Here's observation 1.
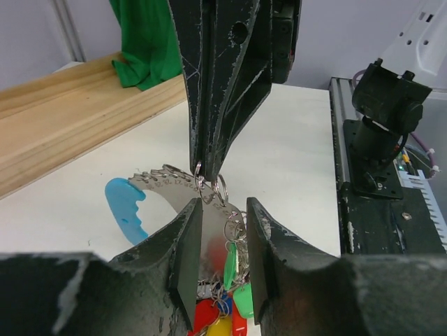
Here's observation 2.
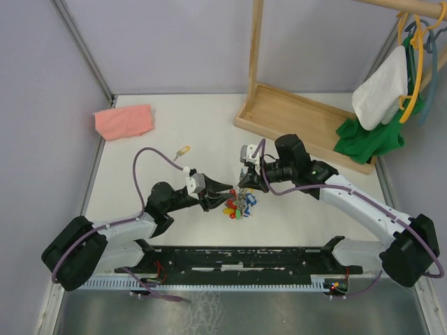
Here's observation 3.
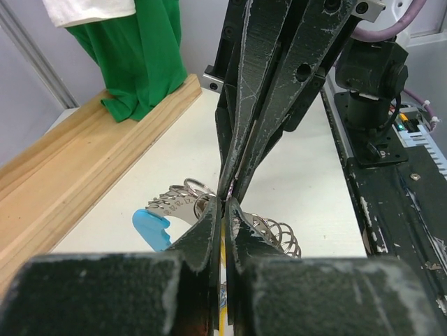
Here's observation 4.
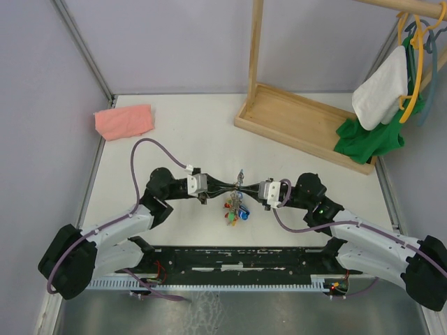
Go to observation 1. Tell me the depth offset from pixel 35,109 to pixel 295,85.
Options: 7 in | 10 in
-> 7 in
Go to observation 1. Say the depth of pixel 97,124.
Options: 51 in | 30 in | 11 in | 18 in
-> 18 in
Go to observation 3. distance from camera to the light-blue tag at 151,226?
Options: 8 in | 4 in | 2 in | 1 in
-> 8 in
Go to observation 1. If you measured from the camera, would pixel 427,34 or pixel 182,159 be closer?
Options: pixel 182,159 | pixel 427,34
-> pixel 427,34
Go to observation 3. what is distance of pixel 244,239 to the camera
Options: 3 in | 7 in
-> 3 in
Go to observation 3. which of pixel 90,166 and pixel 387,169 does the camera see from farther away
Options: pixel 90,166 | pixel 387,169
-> pixel 90,166
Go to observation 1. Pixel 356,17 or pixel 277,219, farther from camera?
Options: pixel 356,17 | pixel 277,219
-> pixel 356,17
